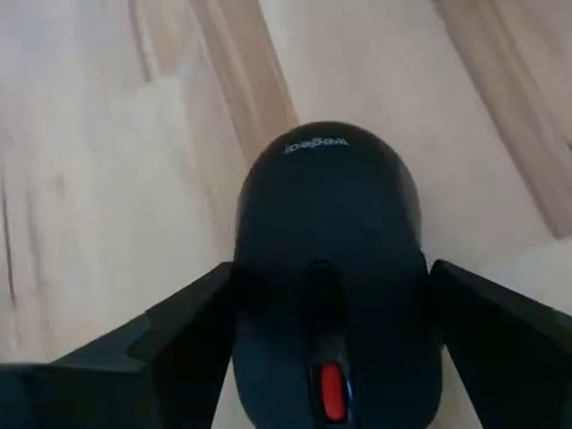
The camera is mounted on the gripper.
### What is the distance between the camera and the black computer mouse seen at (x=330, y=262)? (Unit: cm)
9.0 cm

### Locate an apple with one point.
Not in frame

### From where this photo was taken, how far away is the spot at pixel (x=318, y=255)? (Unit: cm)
9.0 cm

